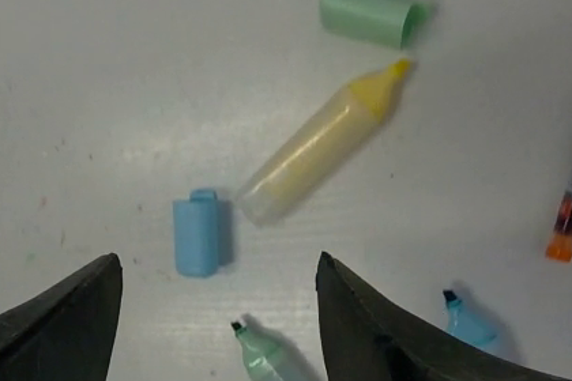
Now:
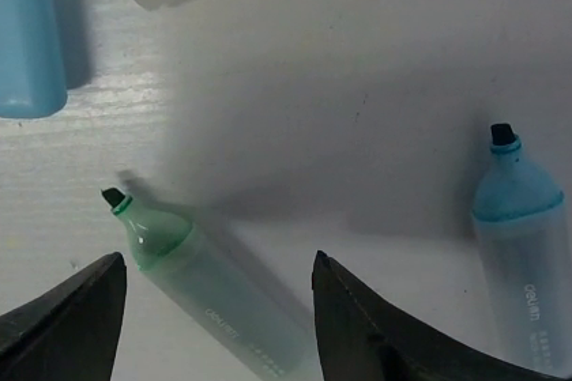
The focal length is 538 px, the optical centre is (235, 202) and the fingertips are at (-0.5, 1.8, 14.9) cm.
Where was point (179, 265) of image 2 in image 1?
[269, 371]
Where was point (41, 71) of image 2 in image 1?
[207, 254]
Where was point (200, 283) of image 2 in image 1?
out of view
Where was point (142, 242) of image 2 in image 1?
[249, 354]
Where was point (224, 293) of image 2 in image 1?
out of view
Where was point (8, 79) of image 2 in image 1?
[191, 257]
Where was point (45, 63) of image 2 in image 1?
[209, 250]
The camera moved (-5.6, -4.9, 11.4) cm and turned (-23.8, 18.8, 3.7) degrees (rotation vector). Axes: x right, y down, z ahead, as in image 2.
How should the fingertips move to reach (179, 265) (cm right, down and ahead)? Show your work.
Match in image 1: (269, 371)
Lens distortion: small
Without the rotation = (269, 371) rotated by (23.8, -18.8, -3.7) degrees = (92, 145)
Parallax in y = 145 - 265 = -120 px
Pixels from centre = 145 - 202 = -57 px
Depth = (focal length * move down - pixels from centre * move ahead) / parallax = (538 * (-4.9) - (-57) * 11.4) / (-120) = (-2636.2 - (-649.8)) / (-120) = -1986.4 / (-120) = 16.6 cm
Right of the camera = (x - centre x) * depth / focal length = (179 - 235) * 16.6 / 538 = -1.7 cm
Down from the camera = (y - centre y) * depth / focal length = (265 - 202) * 16.6 / 538 = 1.9 cm
From the fingertips = (right, down, depth) - fingertips = (-1.7, 1.9, 16.6) - (-0.5, 1.8, 14.9) = (-1.2, 0.1, 1.7) cm
If I closed now, would that point be between the fingertips? maybe
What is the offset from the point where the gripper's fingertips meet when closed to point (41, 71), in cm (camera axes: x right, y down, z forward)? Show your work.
Match in image 1: (207, 254)
Lens distortion: small
Without the rotation = (207, 254) rotated by (23.8, -18.8, -3.7) degrees = (7, 26)
Parallax in y = 26 - 71 = -45 px
Pixels from centre = 26 - 202 = -176 px
Depth = (focal length * move down - pixels from centre * move ahead) / parallax = (538 * (-4.9) - (-176) * 11.4) / (-45) = (-2636.2 - (-2006.4)) / (-45) = -629.8 / (-45) = 14.0 cm
Right of the camera = (x - centre x) * depth / focal length = (41 - 235) * 14.0 / 538 = -5.0 cm
Down from the camera = (y - centre y) * depth / focal length = (71 - 202) * 14.0 / 538 = -3.4 cm
From the fingertips = (right, down, depth) - fingertips = (-5.0, -3.4, 14.0) - (-0.5, 1.8, 14.9) = (-4.5, -5.2, -0.9) cm
If I closed now, would that point be between the fingertips? no
